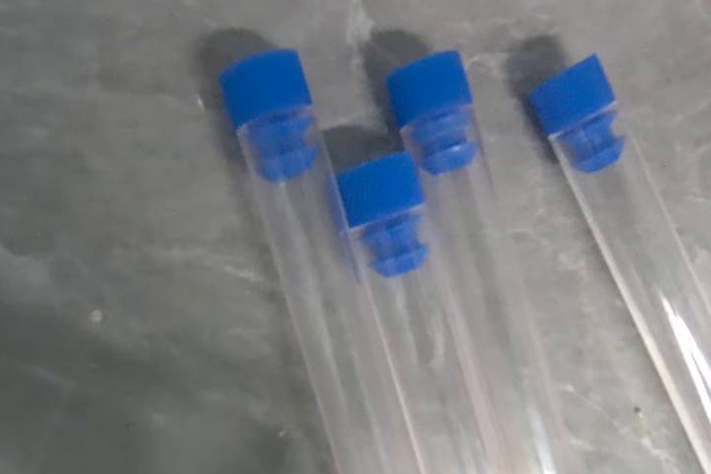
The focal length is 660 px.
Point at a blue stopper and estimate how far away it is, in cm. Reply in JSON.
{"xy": [577, 110], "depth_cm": 13.2}
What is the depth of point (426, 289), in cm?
13.7
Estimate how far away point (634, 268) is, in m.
0.148
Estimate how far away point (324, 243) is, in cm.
13.2
